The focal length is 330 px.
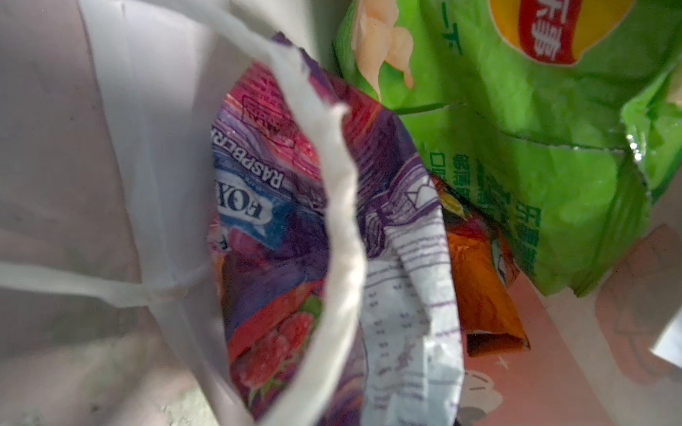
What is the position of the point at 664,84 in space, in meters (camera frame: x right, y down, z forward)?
(0.077, -0.028, 0.076)

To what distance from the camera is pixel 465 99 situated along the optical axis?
123 millimetres

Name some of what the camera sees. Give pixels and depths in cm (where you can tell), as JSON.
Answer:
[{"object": "orange packet", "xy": [481, 291], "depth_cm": 13.6}, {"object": "white cord handle", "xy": [343, 210]}, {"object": "bright green packet", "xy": [530, 59], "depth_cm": 9.6}, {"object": "purple packet", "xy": [283, 231]}]

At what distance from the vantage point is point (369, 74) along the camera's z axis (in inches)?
5.39

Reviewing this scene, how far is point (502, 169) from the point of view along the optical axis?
119 millimetres

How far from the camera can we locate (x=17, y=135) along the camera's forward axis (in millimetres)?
68

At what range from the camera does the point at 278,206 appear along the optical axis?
0.296ft

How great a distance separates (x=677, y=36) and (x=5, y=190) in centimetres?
14.3

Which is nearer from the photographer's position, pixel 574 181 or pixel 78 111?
pixel 78 111

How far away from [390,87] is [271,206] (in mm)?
78

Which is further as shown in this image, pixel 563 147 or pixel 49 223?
pixel 563 147

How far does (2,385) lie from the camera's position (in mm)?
67

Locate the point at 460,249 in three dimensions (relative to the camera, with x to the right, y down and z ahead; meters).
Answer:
(0.053, 0.016, 0.142)

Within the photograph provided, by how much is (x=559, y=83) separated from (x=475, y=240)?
0.07 metres

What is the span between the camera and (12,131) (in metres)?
0.07

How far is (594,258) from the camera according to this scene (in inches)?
4.54
